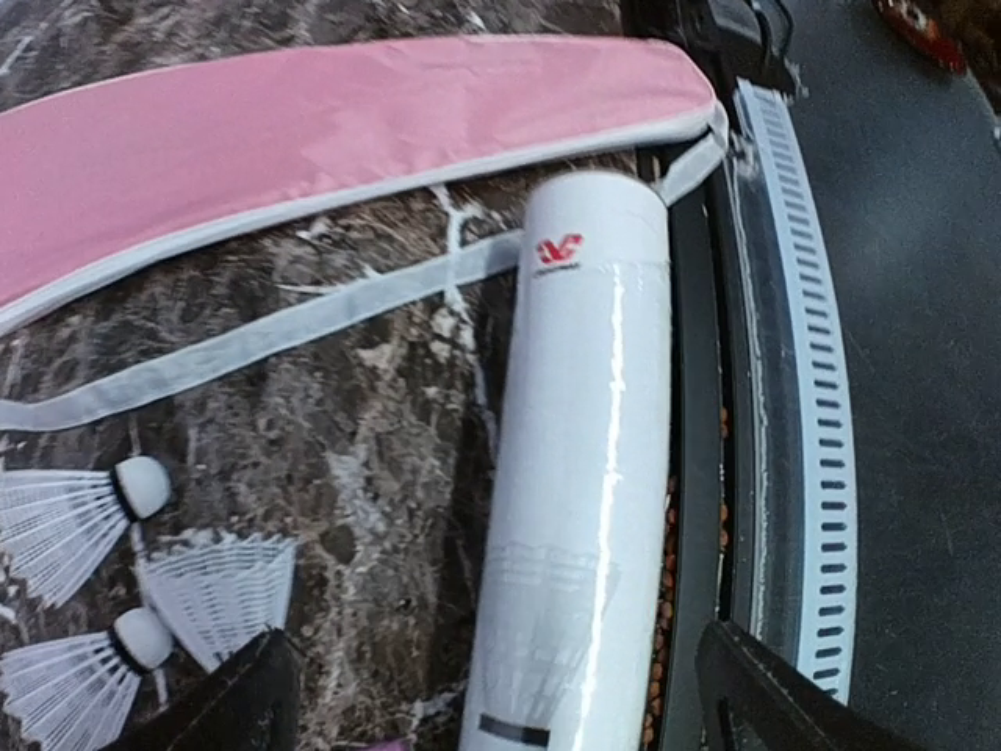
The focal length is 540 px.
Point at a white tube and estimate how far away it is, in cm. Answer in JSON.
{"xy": [579, 470], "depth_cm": 17.0}
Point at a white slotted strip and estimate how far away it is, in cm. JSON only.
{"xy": [814, 470], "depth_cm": 23.7}
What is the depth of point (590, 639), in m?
0.15
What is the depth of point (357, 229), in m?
0.26
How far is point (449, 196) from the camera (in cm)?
27.1
